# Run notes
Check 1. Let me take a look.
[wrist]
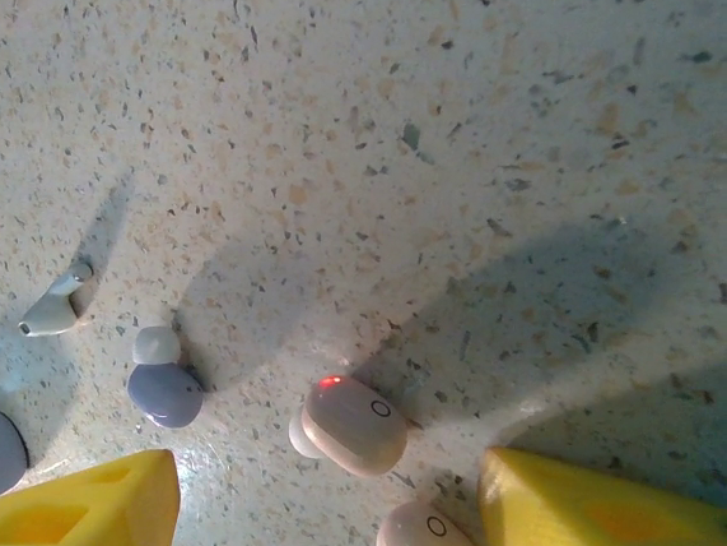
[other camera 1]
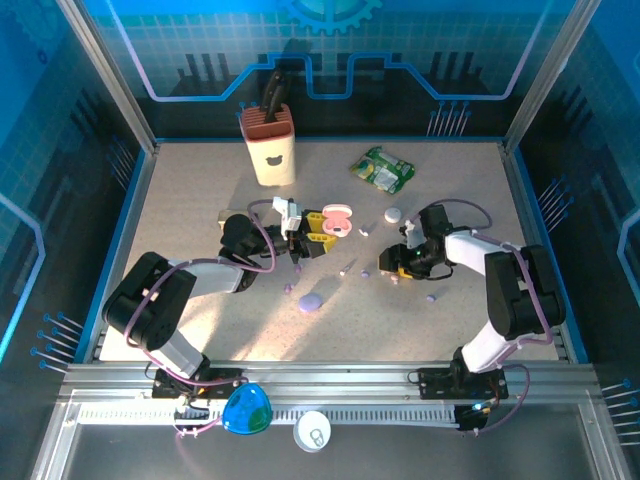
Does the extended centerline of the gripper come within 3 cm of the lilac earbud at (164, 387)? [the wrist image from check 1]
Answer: No.
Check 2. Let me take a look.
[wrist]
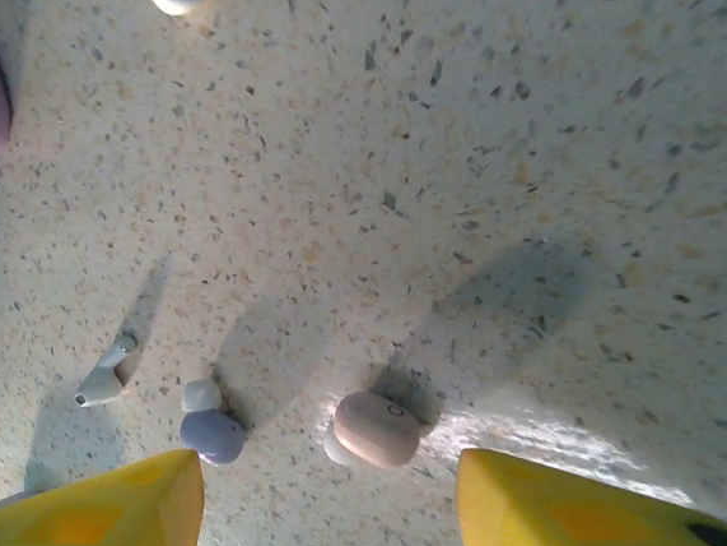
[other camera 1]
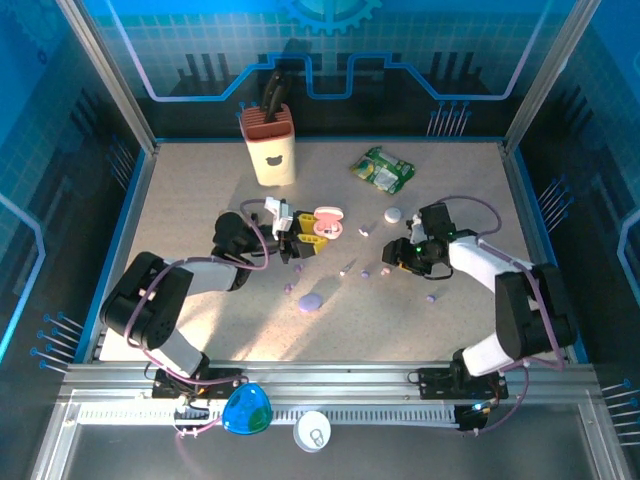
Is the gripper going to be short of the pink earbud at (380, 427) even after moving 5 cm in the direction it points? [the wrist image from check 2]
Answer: No.
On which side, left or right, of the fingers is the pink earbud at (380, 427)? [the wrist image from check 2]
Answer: Right.
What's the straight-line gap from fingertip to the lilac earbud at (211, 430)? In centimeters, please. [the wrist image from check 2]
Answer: 6.7 cm.
